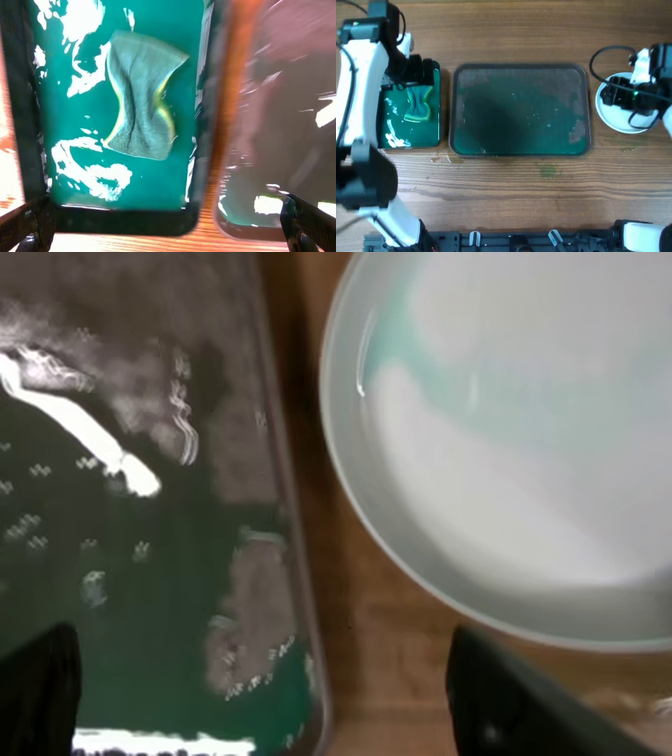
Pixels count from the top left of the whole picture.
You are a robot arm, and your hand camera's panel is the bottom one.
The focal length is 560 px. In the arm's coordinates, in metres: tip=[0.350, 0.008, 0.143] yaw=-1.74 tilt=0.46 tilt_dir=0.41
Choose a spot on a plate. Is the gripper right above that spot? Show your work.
Plate: pixel (596, 378)
Where the gripper would land: (357, 509)
Gap right in the image: about 0.088 m
Gap up in the image: about 0.055 m
Image right, in the arm's axes = (cos(yaw), sin(yaw)) = (cos(-1.74), sin(-1.74)) = (-0.168, -0.986)
Image up, in the arm's axes = (-sin(yaw), cos(yaw)) = (0.986, -0.168)
Move = gap right * image right + gap up * image up = 0.088 * (-0.168, -0.986) + 0.055 * (0.986, -0.168) = (0.039, -0.096) m
Target = tip + move = (0.350, 0.008) + (0.039, -0.096) = (0.389, -0.088) m
Distance to move = sqrt(0.039^2 + (-0.096)^2) = 0.104 m
Lined up (within 0.02 m)? 0.104 >= 0.02, so no
